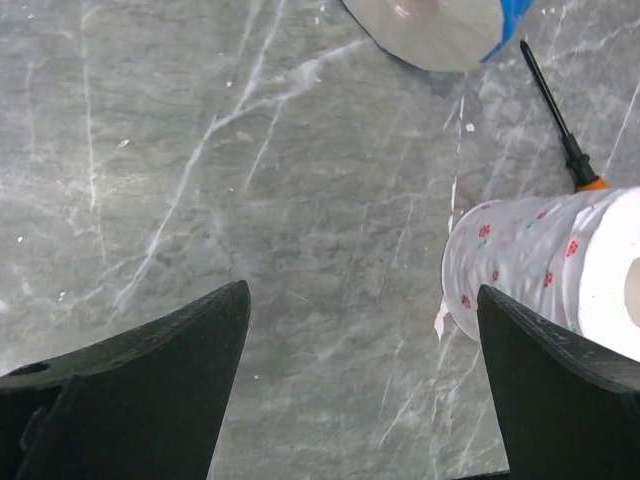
Gripper's trailing side when heading for the white paper towel roll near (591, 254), camera view: left or right?
Options: right | left

left

If only the left half of the picture were kept, would the white paper towel roll be cropped out?
Options: no | yes

yes

